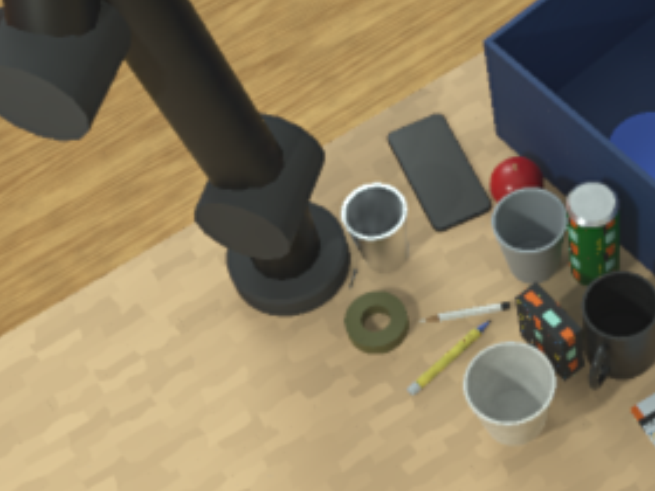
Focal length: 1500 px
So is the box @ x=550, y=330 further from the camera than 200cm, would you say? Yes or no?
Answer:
no
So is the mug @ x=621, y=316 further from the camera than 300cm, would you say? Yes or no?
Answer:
no
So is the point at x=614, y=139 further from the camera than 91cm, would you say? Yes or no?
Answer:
yes
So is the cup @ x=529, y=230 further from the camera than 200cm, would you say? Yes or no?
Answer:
no
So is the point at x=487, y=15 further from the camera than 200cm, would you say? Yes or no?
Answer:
yes
